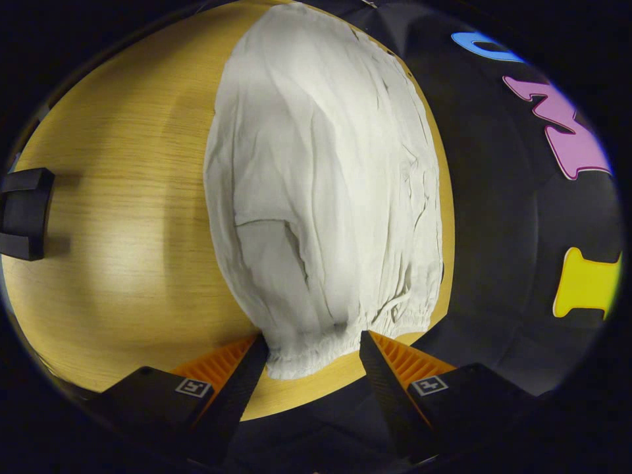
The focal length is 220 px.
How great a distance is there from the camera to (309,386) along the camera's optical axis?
158 millimetres

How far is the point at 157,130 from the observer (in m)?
0.078

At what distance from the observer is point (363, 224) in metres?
0.186

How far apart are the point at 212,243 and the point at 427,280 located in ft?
0.978

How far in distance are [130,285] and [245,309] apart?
7.0 cm

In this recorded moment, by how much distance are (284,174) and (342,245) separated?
0.070 meters

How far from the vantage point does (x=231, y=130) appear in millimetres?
104

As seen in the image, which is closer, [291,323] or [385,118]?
[291,323]

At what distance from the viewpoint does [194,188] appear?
9.8 centimetres

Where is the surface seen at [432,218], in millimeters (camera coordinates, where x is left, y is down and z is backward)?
(-194, -35, -314)

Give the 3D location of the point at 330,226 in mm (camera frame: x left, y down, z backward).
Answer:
(-10, -9, -147)

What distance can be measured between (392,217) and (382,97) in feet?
0.651

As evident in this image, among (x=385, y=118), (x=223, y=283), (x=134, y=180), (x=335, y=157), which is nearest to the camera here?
(x=134, y=180)

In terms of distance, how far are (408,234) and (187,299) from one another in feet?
0.784

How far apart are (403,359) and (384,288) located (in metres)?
0.125

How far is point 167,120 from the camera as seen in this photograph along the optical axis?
0.265 ft

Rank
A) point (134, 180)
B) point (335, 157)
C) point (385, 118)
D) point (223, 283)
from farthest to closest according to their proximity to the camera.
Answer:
point (385, 118) → point (335, 157) → point (223, 283) → point (134, 180)

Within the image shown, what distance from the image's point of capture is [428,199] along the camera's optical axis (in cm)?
30.9

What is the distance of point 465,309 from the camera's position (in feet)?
1.344

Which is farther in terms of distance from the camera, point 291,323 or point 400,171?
point 400,171

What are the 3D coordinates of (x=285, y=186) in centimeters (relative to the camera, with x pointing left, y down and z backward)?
(1.8, -3.4, -12.2)

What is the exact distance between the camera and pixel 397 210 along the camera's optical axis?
0.222m

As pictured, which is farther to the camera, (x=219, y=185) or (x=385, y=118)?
(x=385, y=118)
